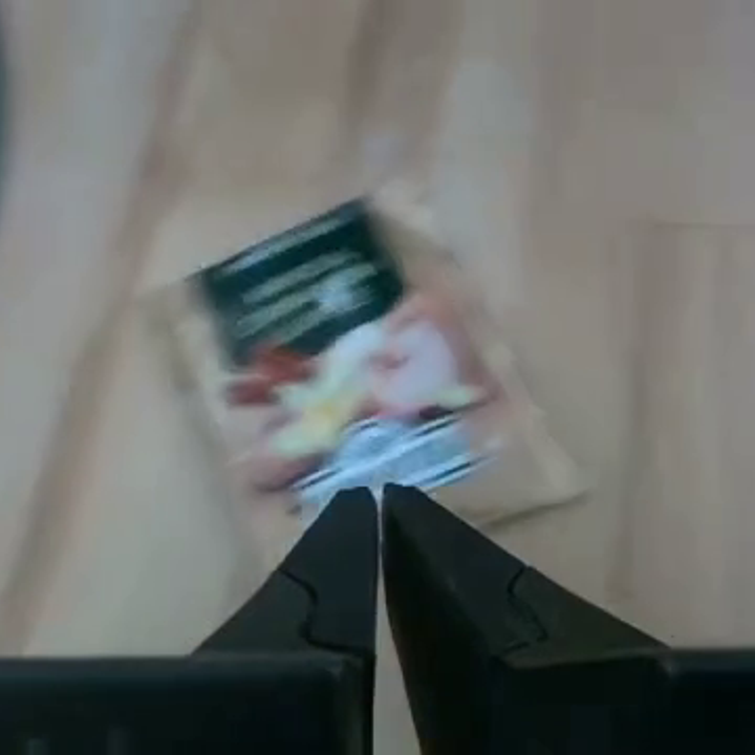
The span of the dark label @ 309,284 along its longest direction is 4 cm.
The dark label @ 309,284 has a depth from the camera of 15 cm.
